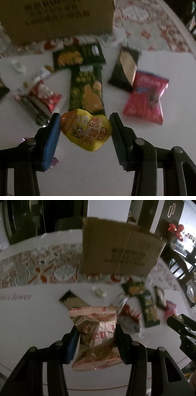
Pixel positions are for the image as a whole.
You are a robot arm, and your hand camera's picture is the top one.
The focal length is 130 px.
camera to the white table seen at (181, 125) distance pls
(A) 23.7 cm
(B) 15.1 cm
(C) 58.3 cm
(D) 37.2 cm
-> B
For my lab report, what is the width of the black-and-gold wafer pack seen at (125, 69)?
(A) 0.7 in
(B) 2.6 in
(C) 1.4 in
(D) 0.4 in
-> C
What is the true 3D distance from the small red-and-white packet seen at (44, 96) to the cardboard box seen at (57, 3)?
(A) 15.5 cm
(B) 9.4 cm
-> A
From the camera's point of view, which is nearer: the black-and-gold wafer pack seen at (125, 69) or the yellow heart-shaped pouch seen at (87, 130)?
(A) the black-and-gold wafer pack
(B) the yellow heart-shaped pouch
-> B
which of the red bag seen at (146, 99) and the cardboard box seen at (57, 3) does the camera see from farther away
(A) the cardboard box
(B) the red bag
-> A
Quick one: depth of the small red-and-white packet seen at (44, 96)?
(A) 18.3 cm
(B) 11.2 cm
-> A
